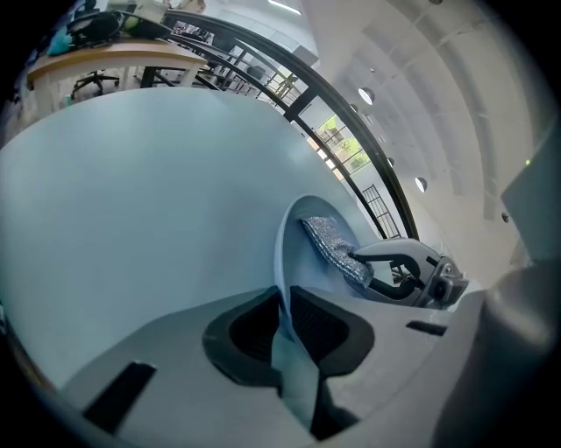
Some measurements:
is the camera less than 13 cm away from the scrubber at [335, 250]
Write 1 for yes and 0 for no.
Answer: 0
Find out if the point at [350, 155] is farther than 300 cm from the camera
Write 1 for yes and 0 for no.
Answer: 1
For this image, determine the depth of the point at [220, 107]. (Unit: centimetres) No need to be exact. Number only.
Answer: 22
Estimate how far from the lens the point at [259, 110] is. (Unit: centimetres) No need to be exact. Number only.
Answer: 35
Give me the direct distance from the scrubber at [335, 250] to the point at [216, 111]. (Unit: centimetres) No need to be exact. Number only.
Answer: 33
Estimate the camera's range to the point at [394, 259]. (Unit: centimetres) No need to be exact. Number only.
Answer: 14
